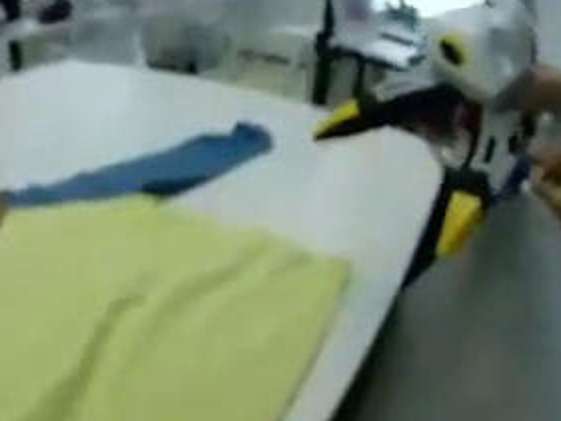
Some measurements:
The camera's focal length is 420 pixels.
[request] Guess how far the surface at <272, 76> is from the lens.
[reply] 399.6 cm
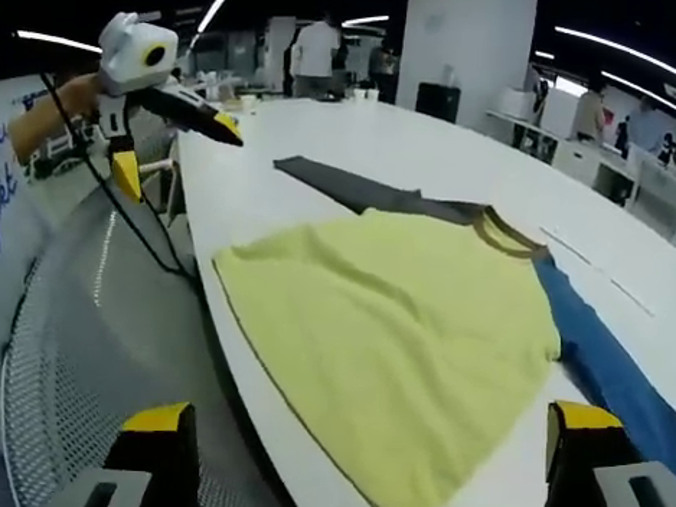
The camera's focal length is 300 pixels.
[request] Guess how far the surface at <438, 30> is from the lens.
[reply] 240.0 cm
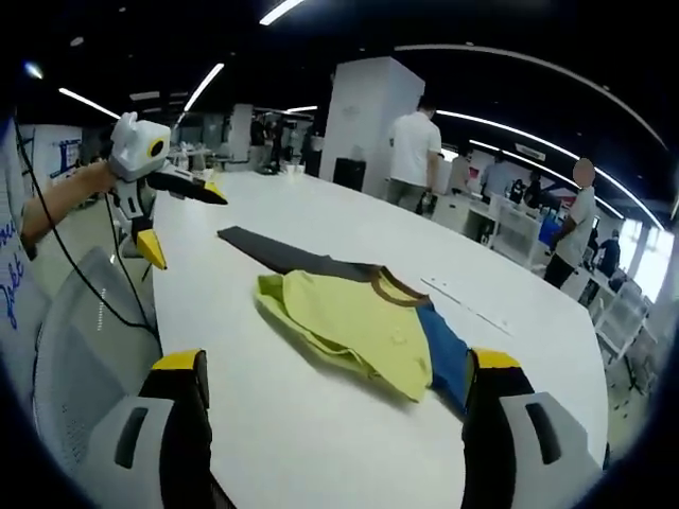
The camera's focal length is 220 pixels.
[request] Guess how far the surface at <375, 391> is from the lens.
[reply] 26.1 cm
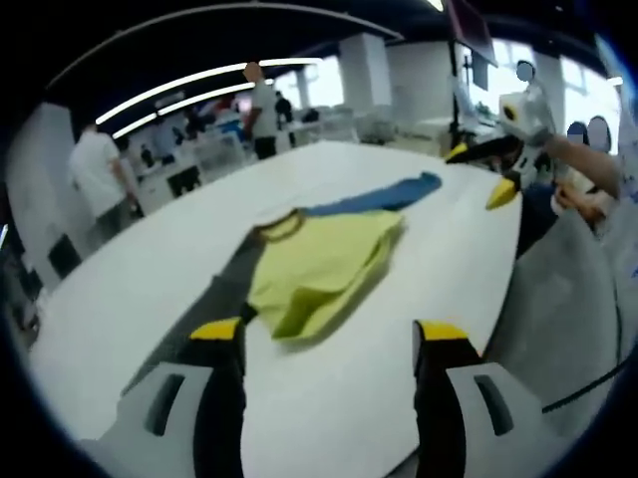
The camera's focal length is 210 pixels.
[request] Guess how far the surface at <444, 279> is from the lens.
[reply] 29.8 cm
